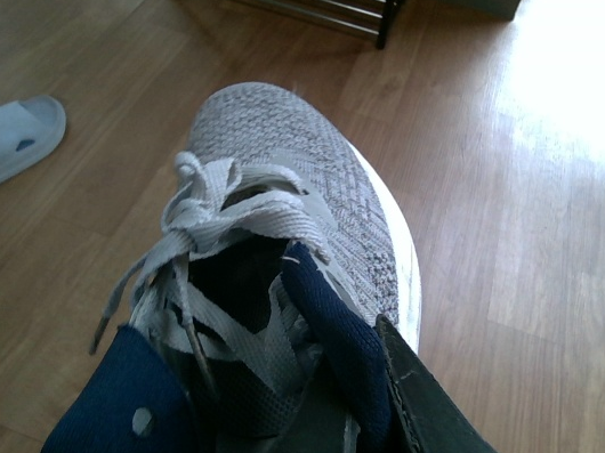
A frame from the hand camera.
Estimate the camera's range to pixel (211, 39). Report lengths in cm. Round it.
89 cm.
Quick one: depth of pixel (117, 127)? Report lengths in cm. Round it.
76 cm.
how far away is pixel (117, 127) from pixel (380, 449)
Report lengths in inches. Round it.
31 in.
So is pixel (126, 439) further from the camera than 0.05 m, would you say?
Yes.
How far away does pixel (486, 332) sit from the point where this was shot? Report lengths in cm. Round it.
61 cm.
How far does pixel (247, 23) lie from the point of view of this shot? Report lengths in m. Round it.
0.93 m.
